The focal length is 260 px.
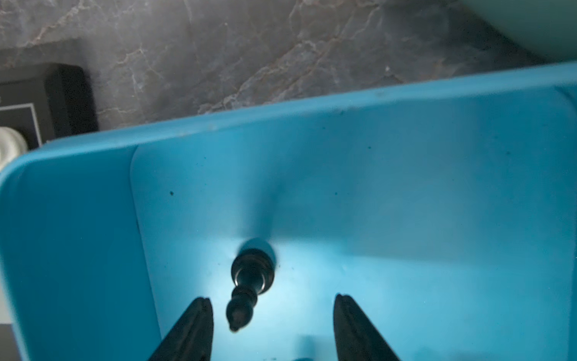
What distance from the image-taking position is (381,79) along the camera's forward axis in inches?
4.02

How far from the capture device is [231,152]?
0.359 ft

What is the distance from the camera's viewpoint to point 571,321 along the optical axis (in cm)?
11.6

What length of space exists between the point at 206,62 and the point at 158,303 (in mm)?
111

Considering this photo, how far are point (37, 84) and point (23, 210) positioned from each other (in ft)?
0.193

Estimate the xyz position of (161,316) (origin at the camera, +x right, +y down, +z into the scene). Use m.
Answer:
(-0.064, 0.063, 0.130)

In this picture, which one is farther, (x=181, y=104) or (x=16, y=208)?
(x=181, y=104)

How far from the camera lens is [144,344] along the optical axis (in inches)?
4.71

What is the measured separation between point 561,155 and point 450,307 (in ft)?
0.227

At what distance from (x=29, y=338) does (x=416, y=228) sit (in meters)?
0.133

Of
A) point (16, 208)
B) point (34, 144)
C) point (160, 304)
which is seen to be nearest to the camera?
point (16, 208)

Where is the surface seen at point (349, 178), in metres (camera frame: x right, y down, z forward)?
(0.025, -0.001, 0.109)

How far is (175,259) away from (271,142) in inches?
2.77

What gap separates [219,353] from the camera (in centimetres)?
13.3

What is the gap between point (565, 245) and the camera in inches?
4.31

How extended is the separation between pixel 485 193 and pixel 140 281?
151mm

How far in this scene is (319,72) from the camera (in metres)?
0.103

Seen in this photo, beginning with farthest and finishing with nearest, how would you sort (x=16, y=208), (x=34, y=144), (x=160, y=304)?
1. (x=160, y=304)
2. (x=34, y=144)
3. (x=16, y=208)

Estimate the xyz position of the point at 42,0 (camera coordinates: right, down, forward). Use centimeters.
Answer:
(-10.9, -7.5, 10.2)

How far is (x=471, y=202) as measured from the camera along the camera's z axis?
0.108 metres

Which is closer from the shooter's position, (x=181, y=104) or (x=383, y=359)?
(x=383, y=359)

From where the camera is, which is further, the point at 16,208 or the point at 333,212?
the point at 333,212

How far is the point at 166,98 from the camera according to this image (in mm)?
109
